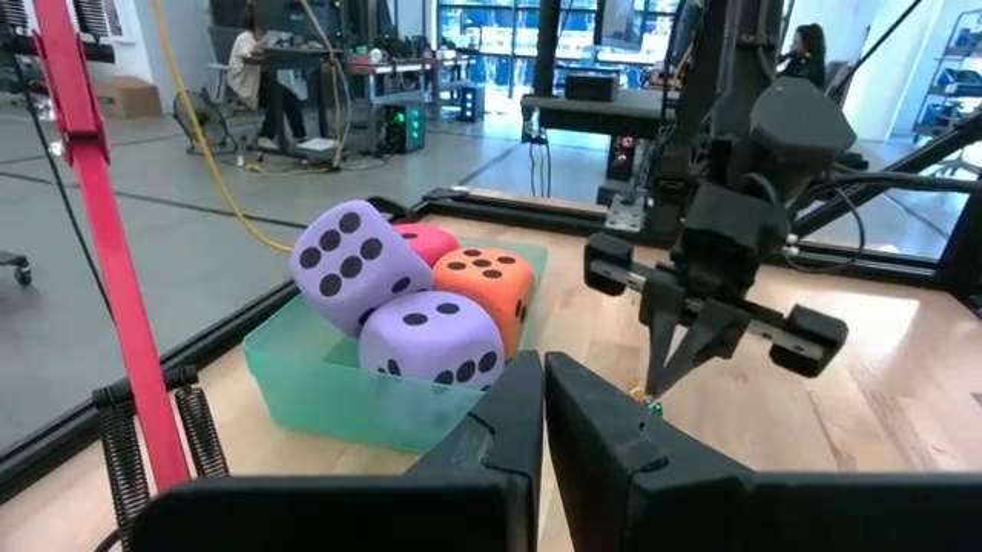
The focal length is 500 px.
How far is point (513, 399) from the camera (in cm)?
8.1
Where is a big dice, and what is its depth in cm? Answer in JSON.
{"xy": [485, 275], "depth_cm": 41.9}
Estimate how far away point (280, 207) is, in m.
3.182
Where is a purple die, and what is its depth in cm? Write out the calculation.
Position in the image: (356, 266)
Endpoints: (314, 305), (398, 231)
Size in the image = sqrt((398 - 314)^2 + (305 - 231)^2) = 112 px
True size ≈ 7.9 cm
Depth = focal length * true size / size in the image = 500 * 7.9 / 112 = 35.3 cm
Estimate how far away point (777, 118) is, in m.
0.329
